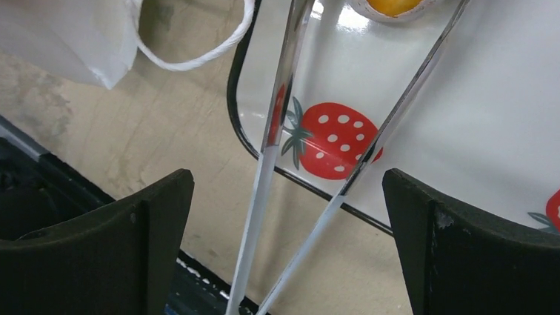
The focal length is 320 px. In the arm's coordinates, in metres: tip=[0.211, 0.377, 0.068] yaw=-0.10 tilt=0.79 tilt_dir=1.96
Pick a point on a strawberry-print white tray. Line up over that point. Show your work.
Strawberry-print white tray: at (495, 138)
Going straight down, the gripper lands at: (325, 150)
Error right in the image: about 0.088 m
Error up in the image: about 0.014 m
Image right, in the arm's axes = (cos(yaw), sin(yaw)) = (cos(-0.10), sin(-0.10)) = (0.995, -0.100)
Image up, in the arm's axes = (-sin(yaw), cos(yaw)) = (0.100, 0.995)
Move = error right * image right + error up * image up = 0.088 * (0.995, -0.100) + 0.014 * (0.100, 0.995) = (0.089, 0.005) m
Target = tip + move = (0.211, 0.377) + (0.089, 0.005) = (0.300, 0.382) m
Length of the move = sqrt(0.089^2 + 0.005^2) = 0.089 m
Lined up before moving (within 0.02 m)? 0.089 >= 0.02, so no
